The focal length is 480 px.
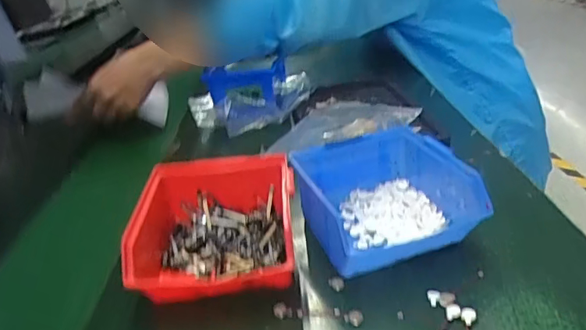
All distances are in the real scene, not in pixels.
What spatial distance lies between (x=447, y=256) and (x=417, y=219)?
49 millimetres

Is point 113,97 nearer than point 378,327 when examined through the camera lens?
No

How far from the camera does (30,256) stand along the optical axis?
0.92m

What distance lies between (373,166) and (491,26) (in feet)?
1.55

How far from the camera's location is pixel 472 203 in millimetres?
374

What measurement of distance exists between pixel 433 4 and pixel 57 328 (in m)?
0.92

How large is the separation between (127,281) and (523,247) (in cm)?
29.7

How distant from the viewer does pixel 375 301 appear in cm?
35.1

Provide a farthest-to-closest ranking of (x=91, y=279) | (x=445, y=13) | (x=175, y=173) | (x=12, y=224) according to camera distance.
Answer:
(x=91, y=279) → (x=12, y=224) → (x=445, y=13) → (x=175, y=173)

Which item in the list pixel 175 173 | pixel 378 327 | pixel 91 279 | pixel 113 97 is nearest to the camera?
pixel 378 327

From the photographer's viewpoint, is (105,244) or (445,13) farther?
(105,244)

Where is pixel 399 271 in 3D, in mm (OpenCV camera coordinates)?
(83, 83, 377)

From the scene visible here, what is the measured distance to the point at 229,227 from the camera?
1.387 feet

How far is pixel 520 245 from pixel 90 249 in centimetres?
80.9

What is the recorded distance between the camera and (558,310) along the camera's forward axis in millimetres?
318

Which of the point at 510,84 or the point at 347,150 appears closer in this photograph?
the point at 347,150

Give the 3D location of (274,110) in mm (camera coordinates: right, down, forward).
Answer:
(-26, -74, 663)

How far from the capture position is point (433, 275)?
0.36 meters

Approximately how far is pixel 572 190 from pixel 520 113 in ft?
2.75

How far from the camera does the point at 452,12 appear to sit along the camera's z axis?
2.510 ft

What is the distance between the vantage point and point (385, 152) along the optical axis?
456 mm

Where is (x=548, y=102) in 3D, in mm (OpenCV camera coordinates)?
(1197, -294, 2244)

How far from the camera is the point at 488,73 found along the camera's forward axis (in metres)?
0.80
